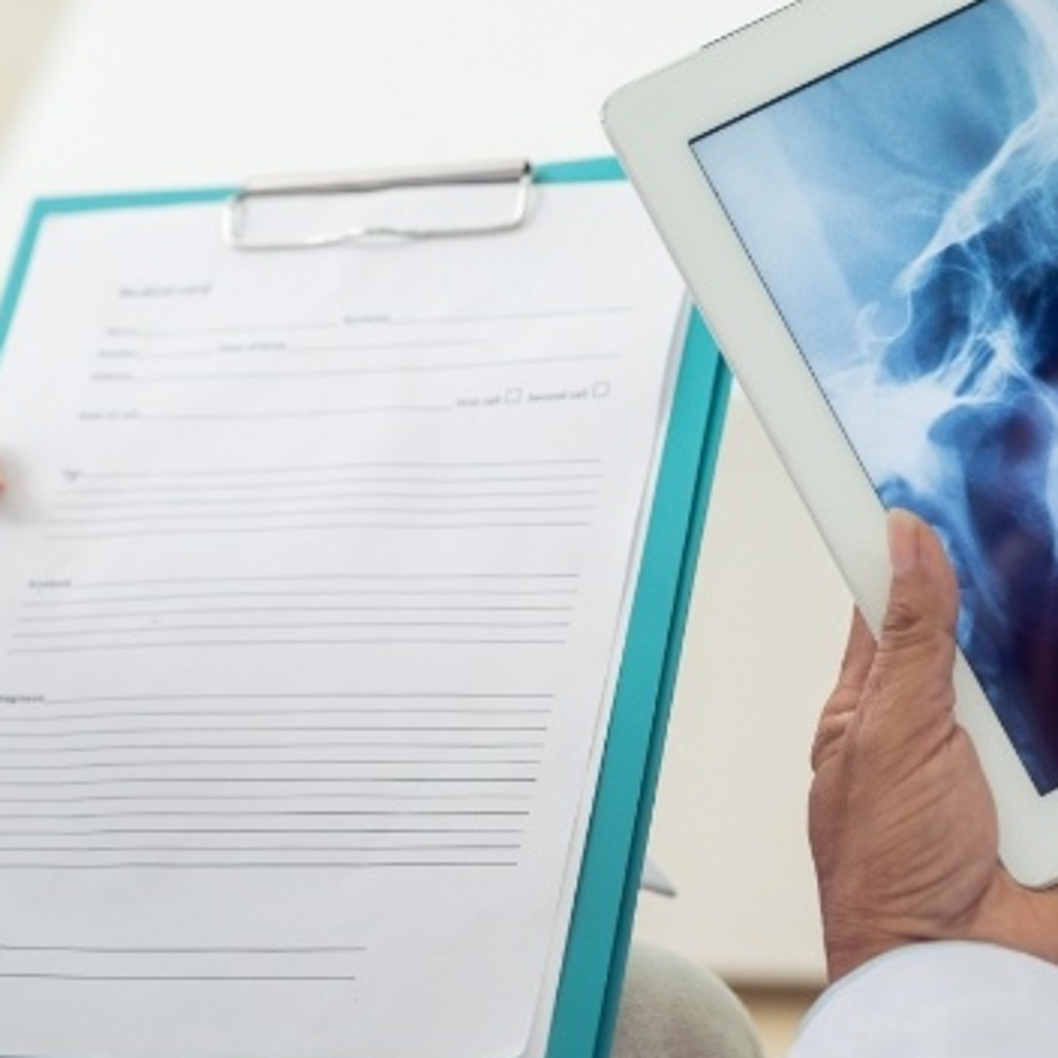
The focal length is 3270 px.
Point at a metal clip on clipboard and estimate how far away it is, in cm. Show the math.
Pixel: (380, 205)
Edge pixels: (223, 217), (533, 193)
Apparent span = sqrt((533 - 223)**2 + (217 - 193)**2) = 311 px
Real span ~ 9.6 cm
Depth = focal length * real span / apparent span = 3270 * 9.6 / 311 = 100.9 cm
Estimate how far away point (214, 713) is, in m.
0.914
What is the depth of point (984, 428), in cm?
90.6
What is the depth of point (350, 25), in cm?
127.0
